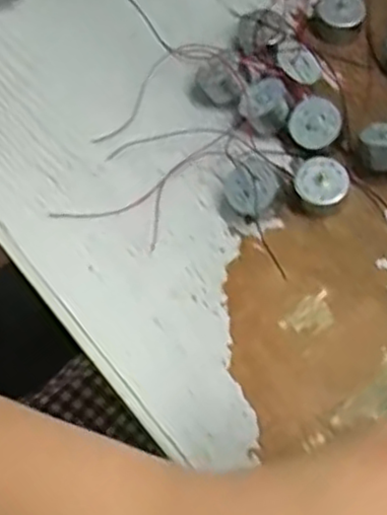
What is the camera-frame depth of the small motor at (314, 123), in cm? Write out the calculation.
Edges: (314, 95), (314, 151)
Actual size across the line of sight ~ 2.5 cm
Size in pixels = 151 - 95 = 56 px
Focal length ~ 720 px
Depth = focal length * actual size / size in pixels = 720 * 2.5 / 56 = 32.1 cm
